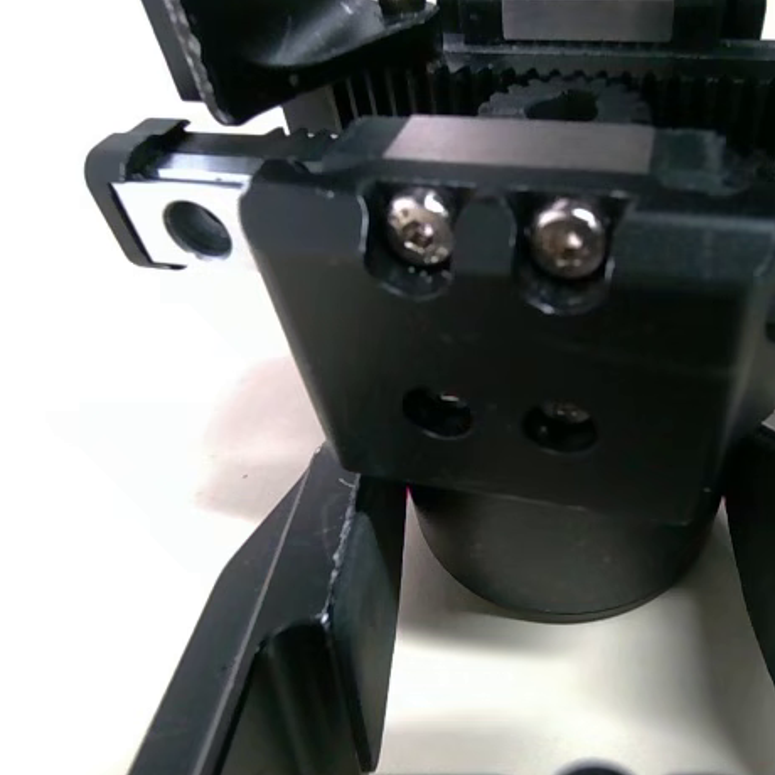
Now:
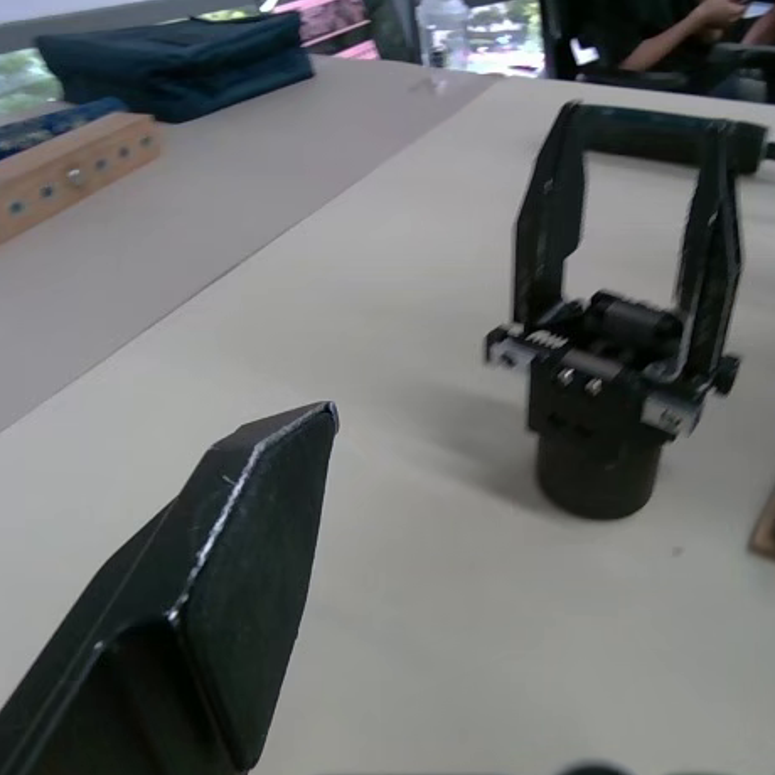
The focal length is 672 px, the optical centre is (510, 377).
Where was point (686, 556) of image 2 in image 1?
out of view
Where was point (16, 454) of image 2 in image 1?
out of view
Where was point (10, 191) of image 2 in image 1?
out of view
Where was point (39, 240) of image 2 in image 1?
out of view
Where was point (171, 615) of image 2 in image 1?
on the gripper
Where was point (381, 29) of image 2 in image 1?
out of view
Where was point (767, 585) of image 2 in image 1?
out of view
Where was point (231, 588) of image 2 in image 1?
on the gripper
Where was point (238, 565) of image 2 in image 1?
on the gripper
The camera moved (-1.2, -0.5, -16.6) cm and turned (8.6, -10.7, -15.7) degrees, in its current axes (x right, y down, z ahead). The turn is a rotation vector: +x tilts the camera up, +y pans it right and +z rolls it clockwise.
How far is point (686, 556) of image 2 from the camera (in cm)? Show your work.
Match in image 1: out of view, so can't triangulate
Estimated depth ≈ 23.4 cm
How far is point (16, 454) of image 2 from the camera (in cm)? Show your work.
Match in image 1: out of view, so can't triangulate
Estimated depth ≈ 25.8 cm
